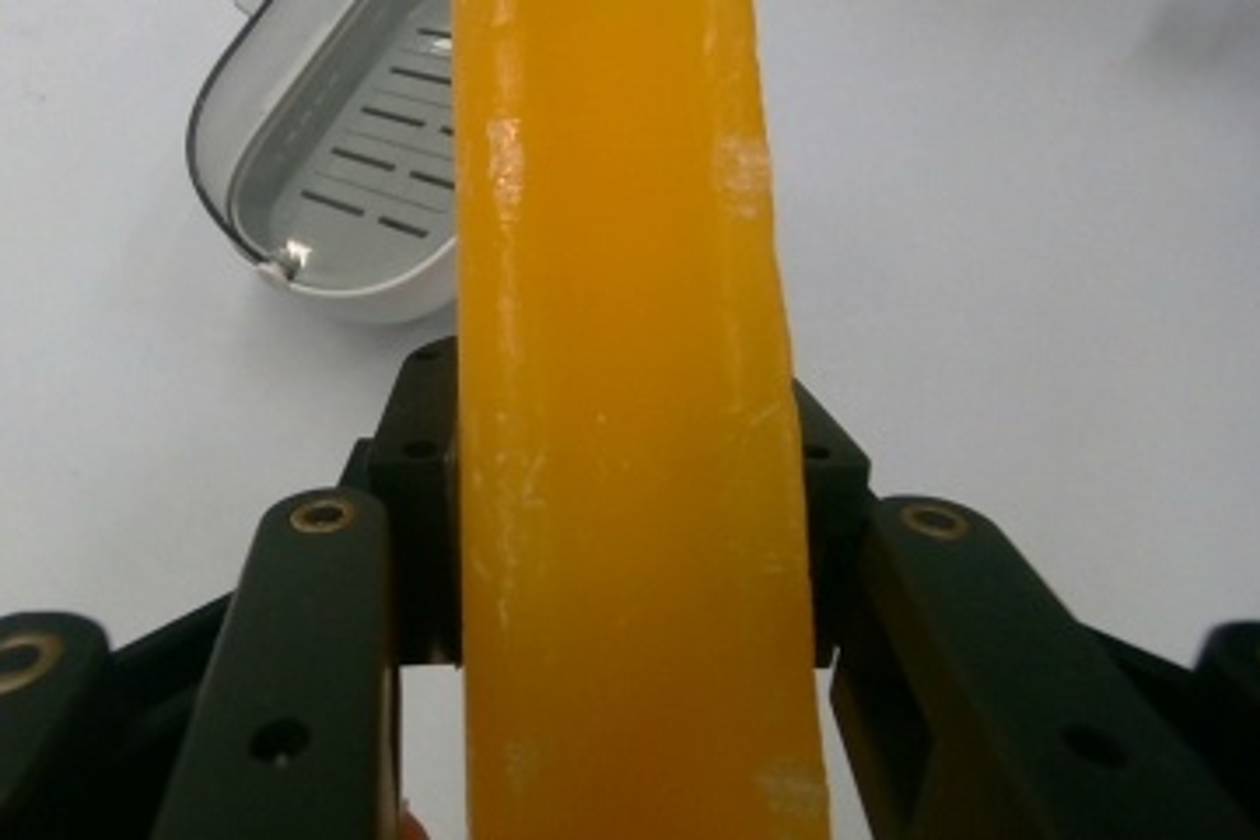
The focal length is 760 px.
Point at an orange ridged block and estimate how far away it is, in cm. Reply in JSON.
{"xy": [635, 554], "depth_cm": 7.2}
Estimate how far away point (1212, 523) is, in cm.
21.4
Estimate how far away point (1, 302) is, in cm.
25.3
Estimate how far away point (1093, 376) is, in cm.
22.7
